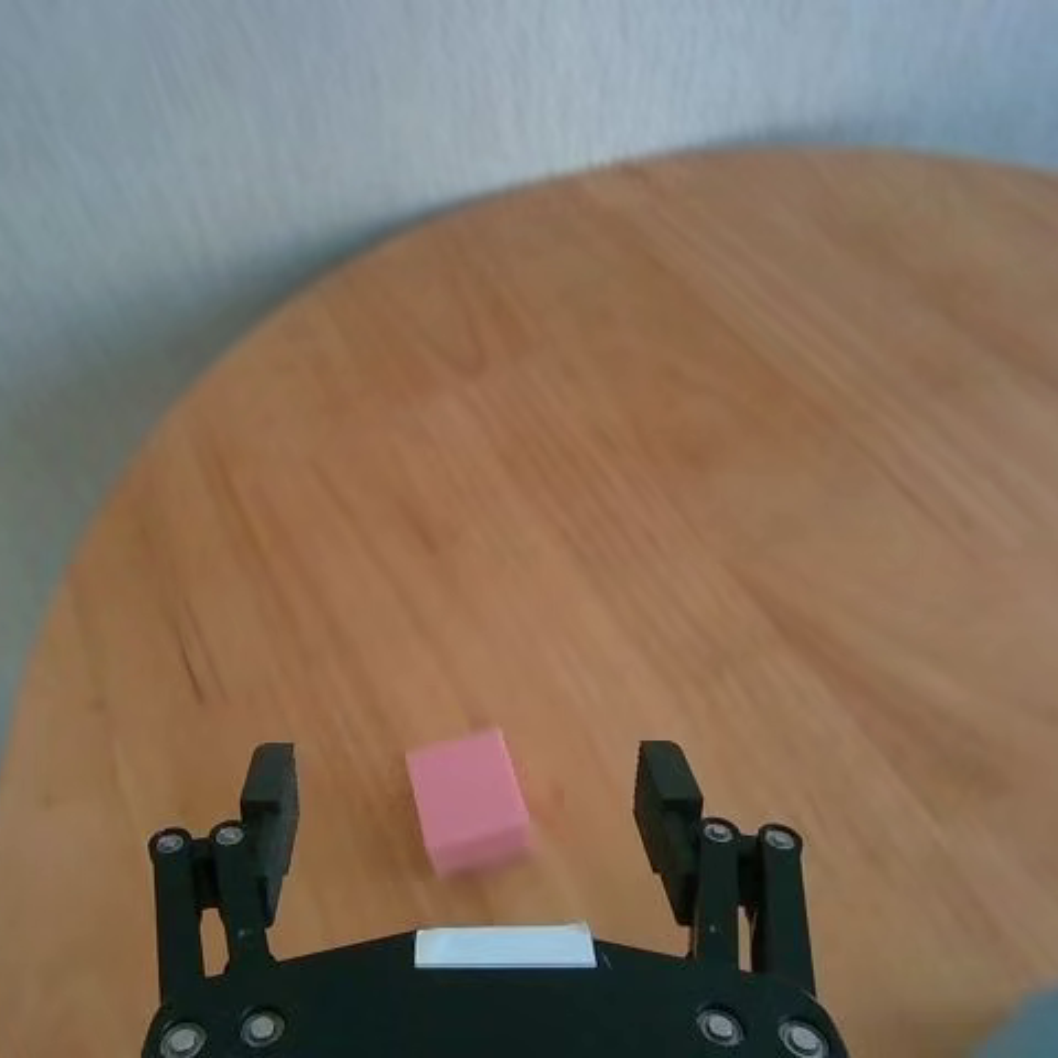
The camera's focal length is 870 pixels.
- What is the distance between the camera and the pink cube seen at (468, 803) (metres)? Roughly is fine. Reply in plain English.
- Along the camera's viewing axis, the pink cube seen at (468, 803) is 0.25 metres out.
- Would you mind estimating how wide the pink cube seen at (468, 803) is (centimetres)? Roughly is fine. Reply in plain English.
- The estimated width of the pink cube seen at (468, 803) is 3 centimetres.
